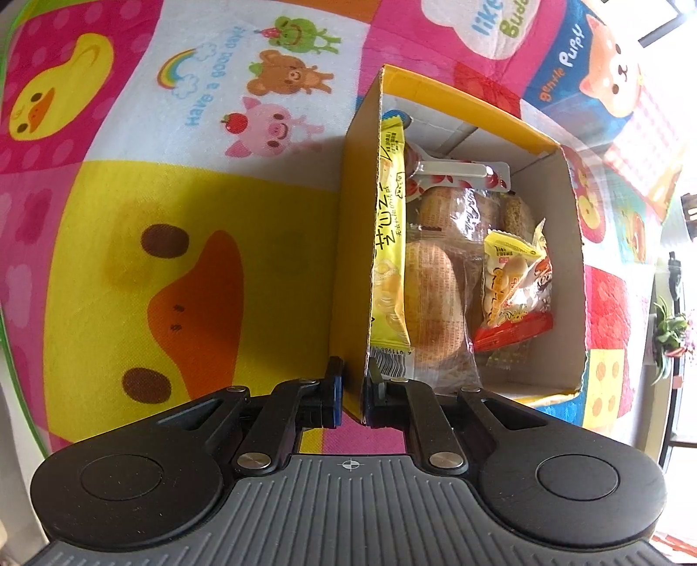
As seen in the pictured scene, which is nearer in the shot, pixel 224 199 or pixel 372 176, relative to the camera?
pixel 372 176

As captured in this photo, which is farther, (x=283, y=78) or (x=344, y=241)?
(x=283, y=78)

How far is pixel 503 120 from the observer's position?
18.5cm

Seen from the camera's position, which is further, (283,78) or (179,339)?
(283,78)

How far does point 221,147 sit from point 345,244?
114 mm

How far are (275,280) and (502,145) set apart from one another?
0.185m

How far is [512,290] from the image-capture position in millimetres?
178

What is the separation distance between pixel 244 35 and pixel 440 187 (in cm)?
22.2

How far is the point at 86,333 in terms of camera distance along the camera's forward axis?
0.157m

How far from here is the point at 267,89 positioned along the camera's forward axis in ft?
0.714

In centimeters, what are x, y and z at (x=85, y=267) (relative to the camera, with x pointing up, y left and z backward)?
(1.2, 16.9, -16.1)

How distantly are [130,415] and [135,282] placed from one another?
0.273 ft

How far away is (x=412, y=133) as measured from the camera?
0.211m

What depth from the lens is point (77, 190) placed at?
16.4cm

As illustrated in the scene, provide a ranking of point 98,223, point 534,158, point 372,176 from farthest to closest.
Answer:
1. point 534,158
2. point 98,223
3. point 372,176

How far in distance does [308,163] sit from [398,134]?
0.223 feet

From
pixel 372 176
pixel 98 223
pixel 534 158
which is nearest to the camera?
pixel 372 176

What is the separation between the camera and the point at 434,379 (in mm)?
166

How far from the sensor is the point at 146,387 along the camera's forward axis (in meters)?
0.166

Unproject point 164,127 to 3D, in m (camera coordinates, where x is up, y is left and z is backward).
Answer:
(0.114, 0.133, -0.189)

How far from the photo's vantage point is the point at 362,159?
0.164 m

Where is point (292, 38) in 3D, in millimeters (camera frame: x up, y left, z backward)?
(225, 50, -232)

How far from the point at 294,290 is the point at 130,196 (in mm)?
130
